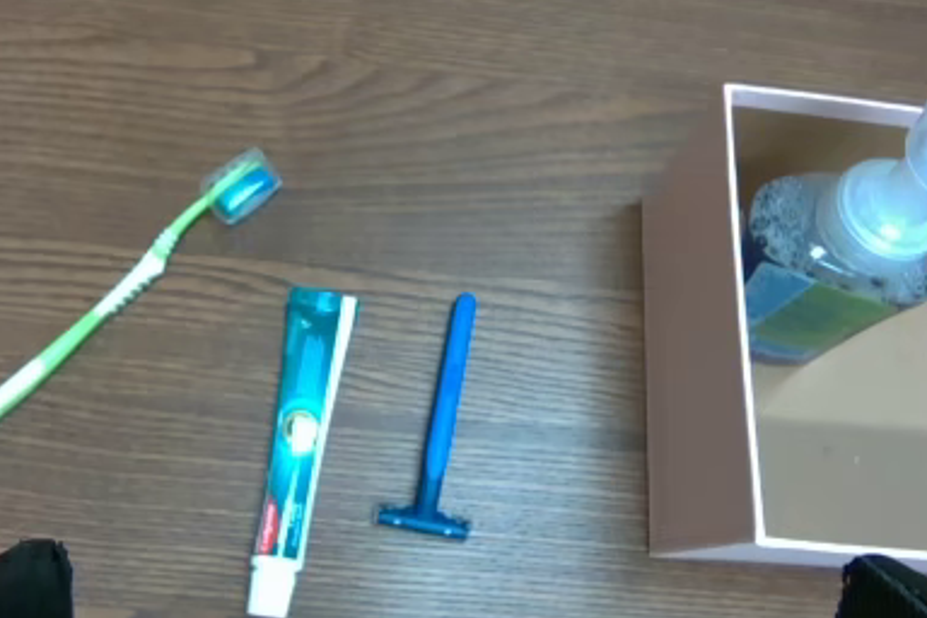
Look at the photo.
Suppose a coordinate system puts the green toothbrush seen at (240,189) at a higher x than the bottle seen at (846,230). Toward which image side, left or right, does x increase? Left.
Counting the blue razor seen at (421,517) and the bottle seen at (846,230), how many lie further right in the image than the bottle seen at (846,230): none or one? None.
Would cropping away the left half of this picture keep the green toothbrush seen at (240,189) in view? No.
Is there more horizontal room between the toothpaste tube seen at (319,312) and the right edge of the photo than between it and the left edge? Yes.
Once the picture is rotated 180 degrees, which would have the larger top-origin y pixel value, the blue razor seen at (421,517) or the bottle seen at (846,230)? The bottle.
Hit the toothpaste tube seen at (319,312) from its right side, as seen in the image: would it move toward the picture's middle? No.
